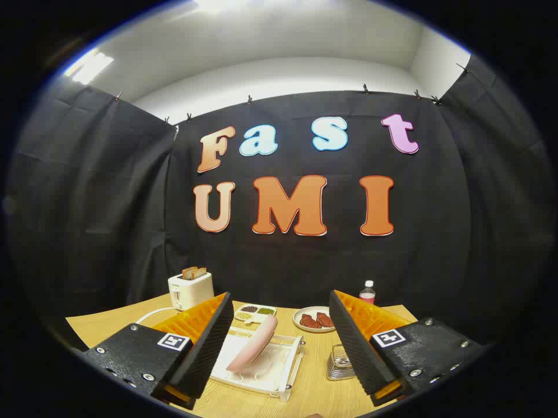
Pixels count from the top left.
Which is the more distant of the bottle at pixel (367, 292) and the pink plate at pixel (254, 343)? Farther: the bottle
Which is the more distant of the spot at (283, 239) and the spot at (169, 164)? Farther: the spot at (169, 164)
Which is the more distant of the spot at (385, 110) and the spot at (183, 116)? Farther: the spot at (183, 116)
